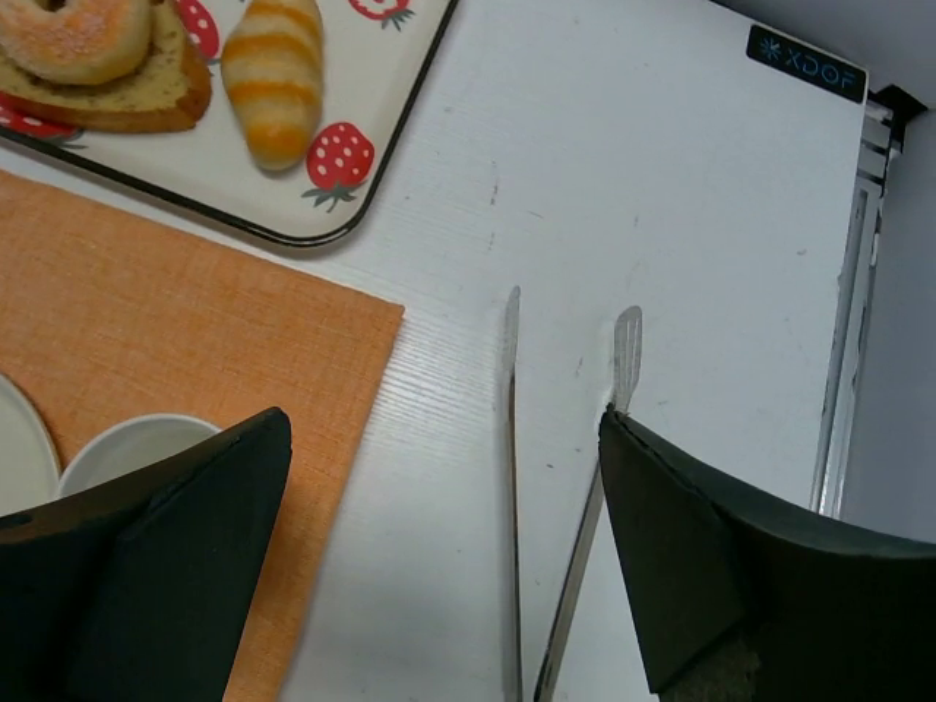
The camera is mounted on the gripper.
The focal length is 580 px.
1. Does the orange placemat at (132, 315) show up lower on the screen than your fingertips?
no
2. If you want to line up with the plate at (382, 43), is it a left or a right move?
left
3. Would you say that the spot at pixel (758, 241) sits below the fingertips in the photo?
no
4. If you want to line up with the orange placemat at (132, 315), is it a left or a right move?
left
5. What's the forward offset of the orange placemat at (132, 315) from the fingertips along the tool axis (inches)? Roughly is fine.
6 inches
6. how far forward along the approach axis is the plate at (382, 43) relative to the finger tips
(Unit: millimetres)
343 millimetres
